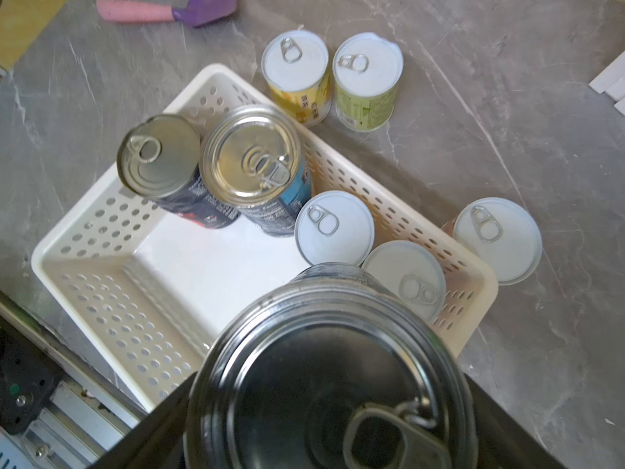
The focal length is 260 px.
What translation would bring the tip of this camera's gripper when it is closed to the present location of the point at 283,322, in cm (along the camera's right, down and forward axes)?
(-1.4, -2.7, -1.5)

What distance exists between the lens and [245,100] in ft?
0.973

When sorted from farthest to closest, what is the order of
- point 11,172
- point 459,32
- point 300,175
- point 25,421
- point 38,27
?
1. point 38,27
2. point 11,172
3. point 459,32
4. point 25,421
5. point 300,175

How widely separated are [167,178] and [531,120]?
41.2 centimetres

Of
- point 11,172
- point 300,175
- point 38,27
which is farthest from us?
point 38,27

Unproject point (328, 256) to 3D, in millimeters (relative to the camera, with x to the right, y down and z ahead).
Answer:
(16, 20, 248)

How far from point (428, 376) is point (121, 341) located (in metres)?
0.277

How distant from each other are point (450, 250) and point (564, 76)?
0.306m

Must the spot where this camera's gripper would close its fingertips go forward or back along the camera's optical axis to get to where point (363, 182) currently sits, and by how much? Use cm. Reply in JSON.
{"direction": "forward", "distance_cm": 14.2}

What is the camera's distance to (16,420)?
295 mm

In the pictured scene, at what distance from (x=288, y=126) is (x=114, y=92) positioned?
13.22 inches

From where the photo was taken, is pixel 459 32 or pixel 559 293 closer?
pixel 559 293

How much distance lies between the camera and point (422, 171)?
318 mm

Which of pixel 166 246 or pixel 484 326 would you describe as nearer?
pixel 484 326

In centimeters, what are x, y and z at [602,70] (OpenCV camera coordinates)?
(36.9, -19.5, 31.8)

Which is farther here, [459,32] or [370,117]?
[459,32]

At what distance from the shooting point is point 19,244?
36.0 centimetres

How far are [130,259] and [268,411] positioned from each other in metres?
0.332

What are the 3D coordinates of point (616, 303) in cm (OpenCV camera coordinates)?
(32.1, 6.8, 26.2)

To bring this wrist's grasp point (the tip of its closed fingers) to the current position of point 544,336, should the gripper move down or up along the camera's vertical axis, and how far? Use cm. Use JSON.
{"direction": "down", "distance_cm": 4.8}

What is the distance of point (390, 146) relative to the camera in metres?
0.330

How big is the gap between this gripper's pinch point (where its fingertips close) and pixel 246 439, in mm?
31

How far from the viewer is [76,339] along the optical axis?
0.323m

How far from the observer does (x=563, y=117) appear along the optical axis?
1.021ft

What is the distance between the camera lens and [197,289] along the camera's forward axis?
1.040 ft

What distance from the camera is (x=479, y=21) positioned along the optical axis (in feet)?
1.162

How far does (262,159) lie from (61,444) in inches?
14.24
